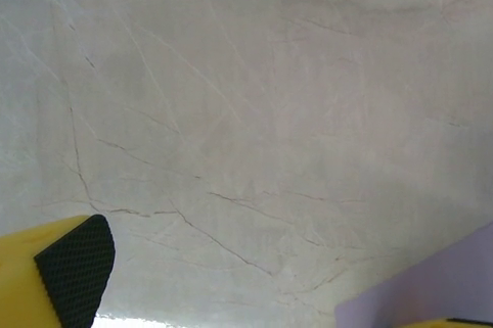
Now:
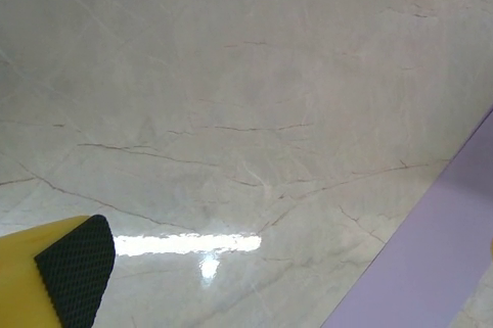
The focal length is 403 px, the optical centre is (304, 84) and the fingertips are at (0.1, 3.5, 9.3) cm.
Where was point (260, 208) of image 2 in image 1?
[320, 266]
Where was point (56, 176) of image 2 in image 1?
[189, 213]
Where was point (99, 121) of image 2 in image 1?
[221, 177]
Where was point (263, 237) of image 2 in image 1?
[319, 291]
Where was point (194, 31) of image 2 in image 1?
[289, 122]
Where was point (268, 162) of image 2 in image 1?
[329, 227]
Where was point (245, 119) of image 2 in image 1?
[317, 190]
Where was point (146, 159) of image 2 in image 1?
[246, 211]
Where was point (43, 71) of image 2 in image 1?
[195, 138]
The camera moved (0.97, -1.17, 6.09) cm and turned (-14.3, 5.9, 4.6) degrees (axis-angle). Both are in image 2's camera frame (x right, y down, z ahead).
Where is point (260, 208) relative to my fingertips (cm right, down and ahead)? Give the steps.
In image 1: (320, 266)
Lens distortion: small
Without the rotation = (320, 266) rotated by (14.3, -5.9, -4.6) degrees = (288, 155)
Disparity in y = 155 - 208 = -53 px
Pixels from centre = 155 - 84 = 71 px
Depth = (focal length · move down - pixels from centre · move ahead) / disparity = (403 · (-1.17) - 71 · 6.09) / (-53) = (-471.51 - 432.39) / (-53) = -903.9 / (-53) = 17.1 cm
Right of the camera = (x - centre x) · depth / focal length = (260 - 304) · 17.1 / 403 = -1.9 cm
Down from the camera = (y - centre y) · depth / focal length = (208 - 84) · 17.1 / 403 = 5.3 cm
From the fingertips = (right, down, depth) - fingertips = (-1.9, 5.3, 17.1) - (0.1, 3.5, 9.3) = (-2.0, 1.8, 7.8) cm
Between the fingers? no
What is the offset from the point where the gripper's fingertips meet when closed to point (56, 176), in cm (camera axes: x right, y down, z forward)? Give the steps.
In image 1: (189, 213)
Lens distortion: small
Without the rotation = (189, 213) rotated by (14.3, -5.9, -4.6) degrees = (156, 121)
Disparity in x = 156 - 56 = 100 px
Pixels from centre = 156 - 304 = -148 px
Depth = (focal length · move right - pixels from centre · move ahead) / disparity = (403 · 0.97 - (-148) · 6.09) / 100 = (390.91 - (-901.32)) / 100 = 1292.23 / 100 = 12.9 cm
Right of the camera = (x - centre x) · depth / focal length = (56 - 304) · 12.9 / 403 = -7.9 cm
Down from the camera = (y - centre y) · depth / focal length = (176 - 84) · 12.9 / 403 = 2.9 cm
From the fingertips = (right, down, depth) - fingertips = (-7.9, 2.9, 12.9) - (0.1, 3.5, 9.3) = (-8.0, -0.6, 3.6) cm
Between the fingers? no
